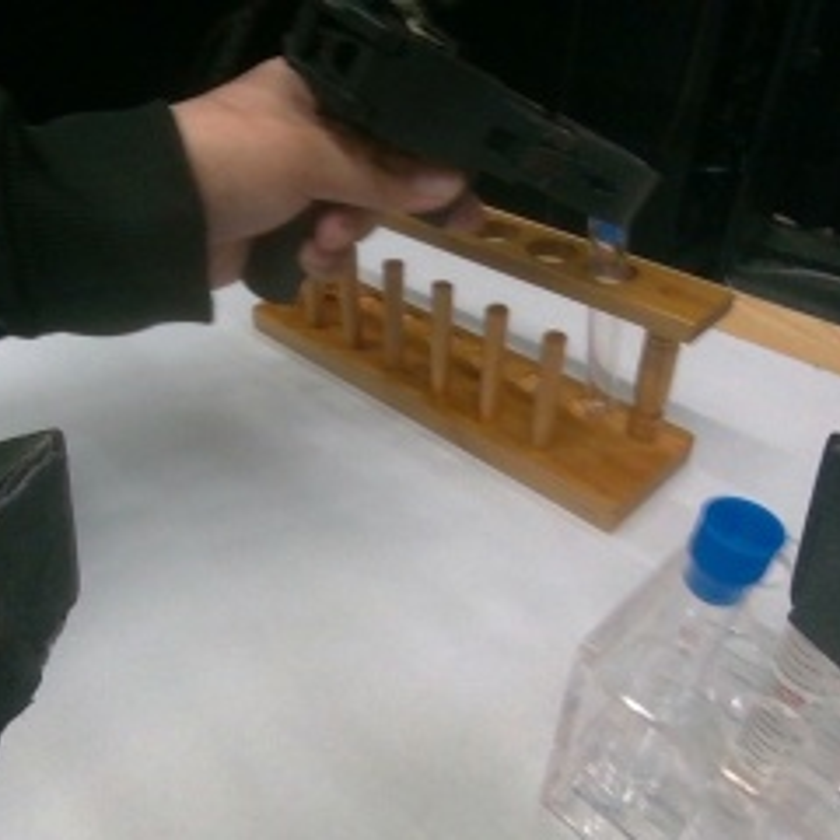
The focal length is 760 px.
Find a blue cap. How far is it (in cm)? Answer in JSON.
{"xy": [740, 533], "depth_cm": 15.1}
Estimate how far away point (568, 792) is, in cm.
22.0
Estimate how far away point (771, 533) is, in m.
0.151
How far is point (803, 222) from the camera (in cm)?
202.2
